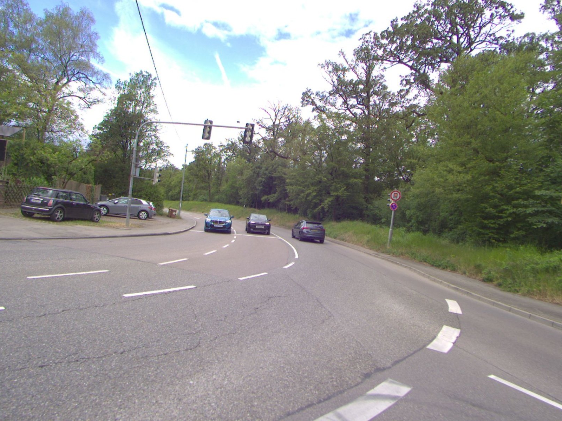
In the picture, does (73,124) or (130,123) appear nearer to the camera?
(73,124)

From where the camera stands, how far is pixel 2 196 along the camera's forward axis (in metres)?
15.8

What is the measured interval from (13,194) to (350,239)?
20.4 m

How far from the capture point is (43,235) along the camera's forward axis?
11.2 m

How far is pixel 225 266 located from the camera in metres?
9.52

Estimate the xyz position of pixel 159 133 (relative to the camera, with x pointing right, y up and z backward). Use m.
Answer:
(-12.93, 7.91, -36.84)

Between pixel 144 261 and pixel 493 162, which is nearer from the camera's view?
pixel 144 261

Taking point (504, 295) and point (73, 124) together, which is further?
point (73, 124)

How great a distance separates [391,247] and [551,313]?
37.1ft

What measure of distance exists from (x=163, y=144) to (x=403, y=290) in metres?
36.2

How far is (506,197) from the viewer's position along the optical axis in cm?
1491

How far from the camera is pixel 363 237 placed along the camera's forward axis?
23.9 metres

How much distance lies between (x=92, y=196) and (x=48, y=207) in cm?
1339

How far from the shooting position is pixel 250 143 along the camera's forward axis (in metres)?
17.4

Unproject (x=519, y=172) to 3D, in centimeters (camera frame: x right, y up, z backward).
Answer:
(1024, 159, -1513)

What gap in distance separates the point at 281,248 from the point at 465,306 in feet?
31.3

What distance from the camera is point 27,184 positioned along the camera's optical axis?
18.6m

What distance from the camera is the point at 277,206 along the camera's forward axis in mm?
62452

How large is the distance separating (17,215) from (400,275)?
1599 cm

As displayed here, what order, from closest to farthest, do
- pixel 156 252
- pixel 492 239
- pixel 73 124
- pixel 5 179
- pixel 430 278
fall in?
pixel 156 252, pixel 430 278, pixel 492 239, pixel 5 179, pixel 73 124

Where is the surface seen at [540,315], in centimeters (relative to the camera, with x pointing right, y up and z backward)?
(559, -218, -753)

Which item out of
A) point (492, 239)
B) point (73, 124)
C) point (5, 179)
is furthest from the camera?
point (73, 124)

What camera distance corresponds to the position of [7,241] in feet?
31.3
